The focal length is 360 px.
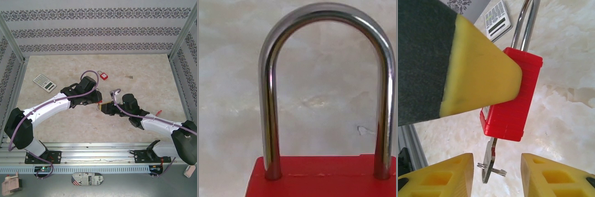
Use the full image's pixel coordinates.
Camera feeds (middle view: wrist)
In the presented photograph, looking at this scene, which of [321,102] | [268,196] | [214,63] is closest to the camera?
[268,196]

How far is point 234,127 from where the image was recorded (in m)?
0.234

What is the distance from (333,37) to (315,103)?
5.1cm

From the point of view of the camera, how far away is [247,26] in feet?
0.778

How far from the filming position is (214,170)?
8.99 inches

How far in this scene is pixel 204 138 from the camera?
0.740 feet

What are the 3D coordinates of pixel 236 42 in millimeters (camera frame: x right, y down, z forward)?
(-39, -36, 234)

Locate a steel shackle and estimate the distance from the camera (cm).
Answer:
(327, 12), 7.7 cm

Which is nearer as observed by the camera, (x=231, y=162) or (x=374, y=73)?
(x=231, y=162)

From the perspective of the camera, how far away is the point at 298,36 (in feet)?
0.829

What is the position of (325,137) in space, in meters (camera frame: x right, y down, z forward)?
(0.021, 0.028, 0.261)

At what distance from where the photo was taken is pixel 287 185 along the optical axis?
0.281ft

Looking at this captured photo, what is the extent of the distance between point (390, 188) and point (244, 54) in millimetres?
171

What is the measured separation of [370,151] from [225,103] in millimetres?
119

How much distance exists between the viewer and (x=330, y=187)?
8.4 centimetres

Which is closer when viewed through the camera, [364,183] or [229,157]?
[364,183]

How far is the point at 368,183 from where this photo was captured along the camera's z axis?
8.5 cm
